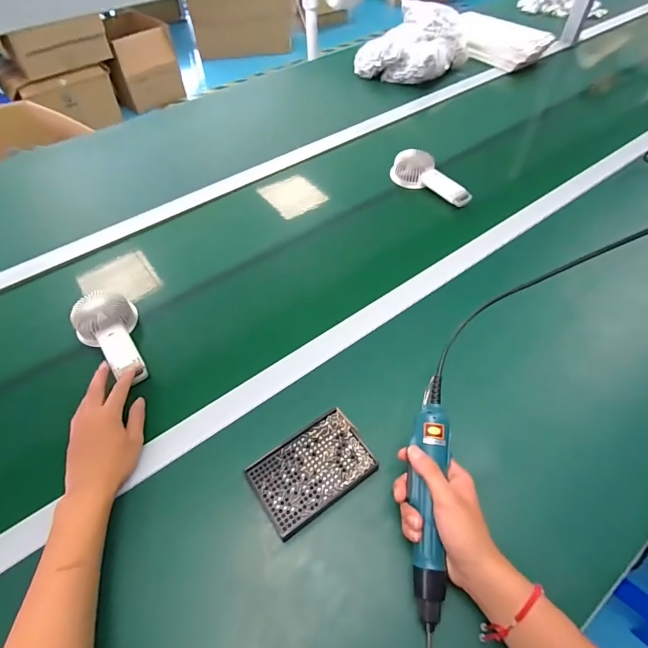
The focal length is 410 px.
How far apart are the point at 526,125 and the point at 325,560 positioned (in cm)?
138.2

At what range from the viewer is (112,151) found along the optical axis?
1.04m

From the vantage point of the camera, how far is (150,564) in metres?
0.43

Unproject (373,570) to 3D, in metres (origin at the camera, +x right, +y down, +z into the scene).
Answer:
(0.053, 0.261, 0.431)

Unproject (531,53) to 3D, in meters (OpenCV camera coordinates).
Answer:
(0.549, -0.715, 1.076)

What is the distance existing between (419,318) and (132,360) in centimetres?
42.5

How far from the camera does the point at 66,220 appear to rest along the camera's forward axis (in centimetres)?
110.6

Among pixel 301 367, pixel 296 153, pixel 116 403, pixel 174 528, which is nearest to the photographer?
pixel 174 528

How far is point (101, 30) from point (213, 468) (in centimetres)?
218.8

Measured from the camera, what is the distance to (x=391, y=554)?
440 mm

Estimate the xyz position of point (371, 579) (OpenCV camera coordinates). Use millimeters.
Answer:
(50, 268, 426)

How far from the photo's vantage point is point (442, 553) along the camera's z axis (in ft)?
1.31

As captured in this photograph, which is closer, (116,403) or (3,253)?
(116,403)

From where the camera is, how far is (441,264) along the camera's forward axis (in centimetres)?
69.1

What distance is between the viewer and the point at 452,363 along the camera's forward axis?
0.67m

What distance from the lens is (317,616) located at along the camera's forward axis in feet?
1.37

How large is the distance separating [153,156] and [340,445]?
0.96 meters

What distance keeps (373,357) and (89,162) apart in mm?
938

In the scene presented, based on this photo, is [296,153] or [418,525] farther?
[296,153]

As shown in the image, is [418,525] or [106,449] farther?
[106,449]

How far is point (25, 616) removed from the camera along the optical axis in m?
0.36

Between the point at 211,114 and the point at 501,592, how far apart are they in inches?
46.76

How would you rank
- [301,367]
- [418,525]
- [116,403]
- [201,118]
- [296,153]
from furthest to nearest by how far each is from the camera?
[201,118], [296,153], [301,367], [116,403], [418,525]
